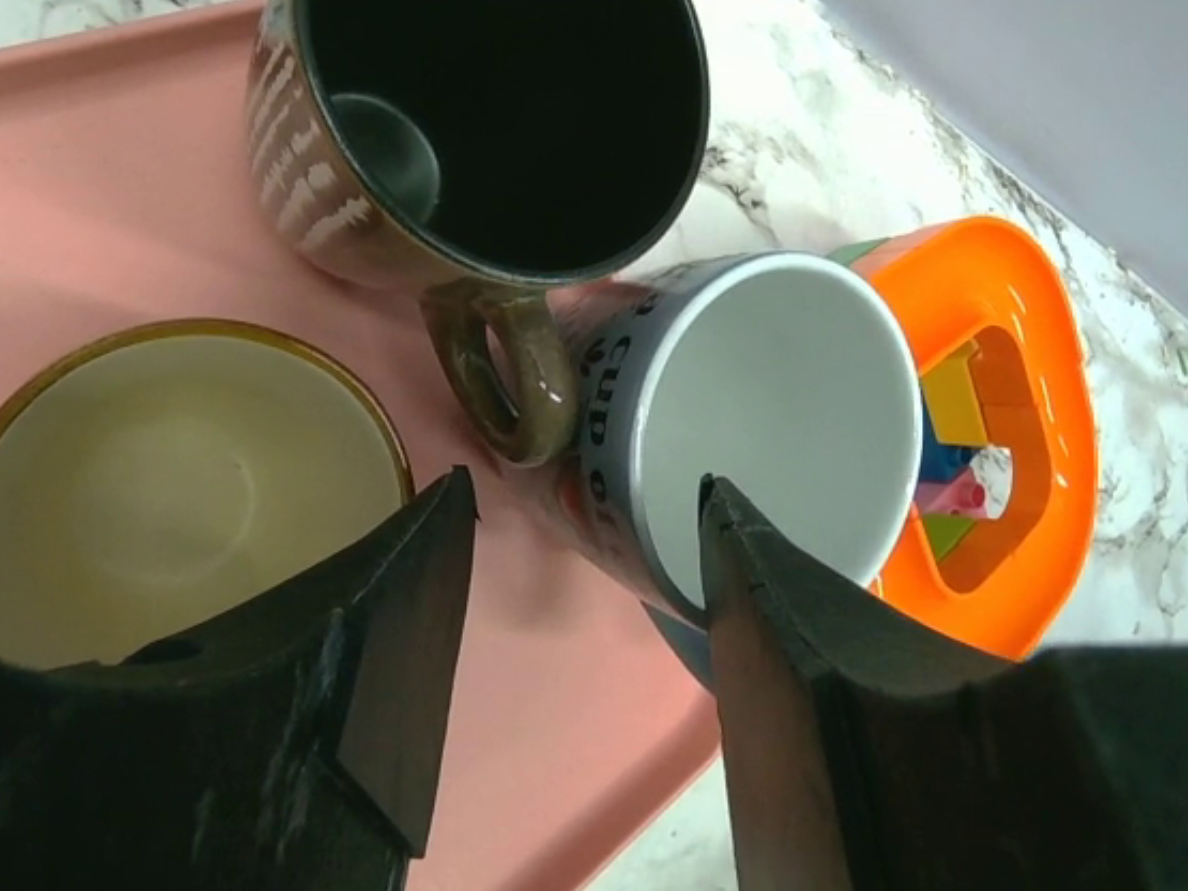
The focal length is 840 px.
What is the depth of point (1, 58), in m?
0.147
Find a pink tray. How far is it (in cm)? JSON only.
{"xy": [93, 193], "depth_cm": 16.2}
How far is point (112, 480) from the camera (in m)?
0.150
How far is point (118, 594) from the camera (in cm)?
15.0
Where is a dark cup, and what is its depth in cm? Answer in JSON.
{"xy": [478, 82], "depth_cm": 16.8}
